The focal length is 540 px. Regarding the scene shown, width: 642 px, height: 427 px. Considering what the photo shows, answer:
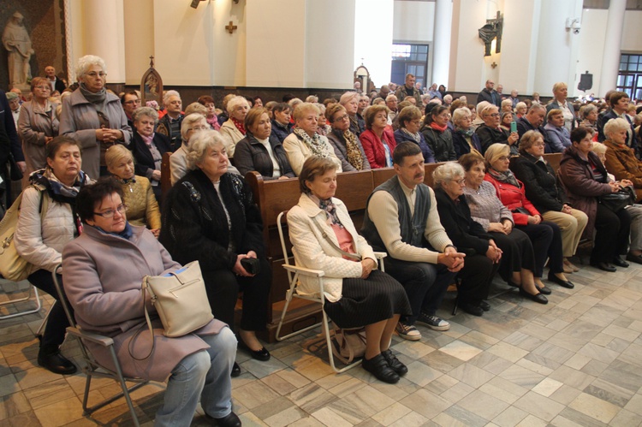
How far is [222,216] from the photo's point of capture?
3318 mm

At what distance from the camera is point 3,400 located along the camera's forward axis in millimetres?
2910

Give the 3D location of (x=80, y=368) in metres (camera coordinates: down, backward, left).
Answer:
(0.95, -3.28, 1.48)

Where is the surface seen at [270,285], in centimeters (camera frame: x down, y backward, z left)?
(47, -350, 33)

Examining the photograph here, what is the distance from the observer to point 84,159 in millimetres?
4277

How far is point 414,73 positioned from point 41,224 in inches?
798

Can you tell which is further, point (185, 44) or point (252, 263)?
point (185, 44)

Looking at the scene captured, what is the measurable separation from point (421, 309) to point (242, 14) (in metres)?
7.87

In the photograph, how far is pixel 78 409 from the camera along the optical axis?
9.36 feet

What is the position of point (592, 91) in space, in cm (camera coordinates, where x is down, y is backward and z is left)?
(-504, -2222, -1126)

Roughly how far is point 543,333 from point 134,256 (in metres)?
3.06

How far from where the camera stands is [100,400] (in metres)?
2.96

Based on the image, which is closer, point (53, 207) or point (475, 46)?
point (53, 207)

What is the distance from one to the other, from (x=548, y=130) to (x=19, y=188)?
7046 mm

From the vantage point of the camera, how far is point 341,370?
3.33 m

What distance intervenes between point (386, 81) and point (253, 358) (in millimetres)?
18794

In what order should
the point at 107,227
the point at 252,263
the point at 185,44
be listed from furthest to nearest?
1. the point at 185,44
2. the point at 252,263
3. the point at 107,227

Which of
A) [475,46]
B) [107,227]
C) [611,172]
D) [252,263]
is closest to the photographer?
[107,227]

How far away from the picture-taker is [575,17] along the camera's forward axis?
14.9m

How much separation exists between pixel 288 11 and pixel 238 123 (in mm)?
5121

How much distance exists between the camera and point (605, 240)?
567 centimetres

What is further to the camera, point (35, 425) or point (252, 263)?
point (252, 263)

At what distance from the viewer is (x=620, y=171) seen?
631 cm
